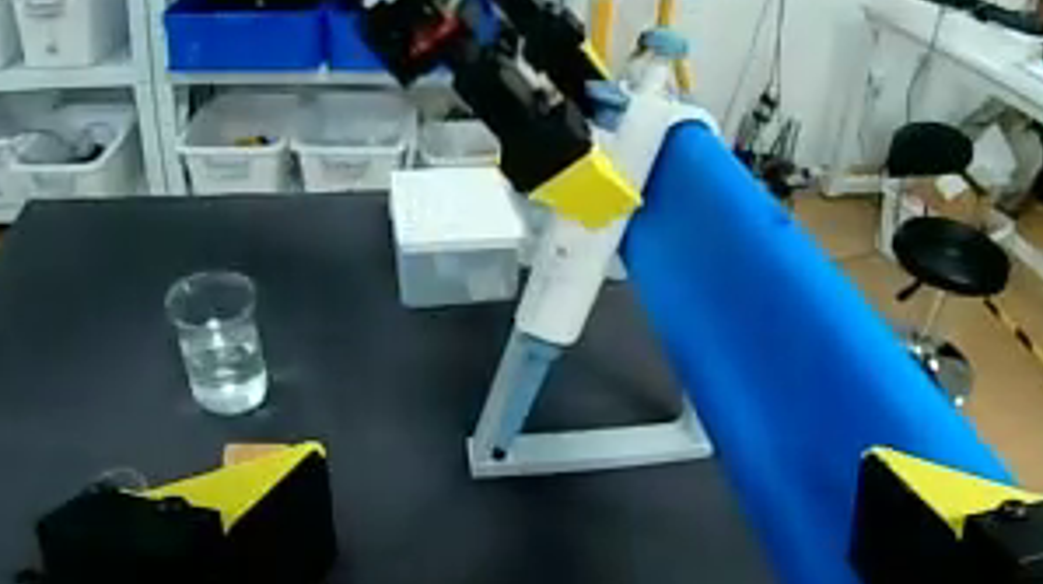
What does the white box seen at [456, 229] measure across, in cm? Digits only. 10.3
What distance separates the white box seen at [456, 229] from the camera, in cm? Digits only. 59.8
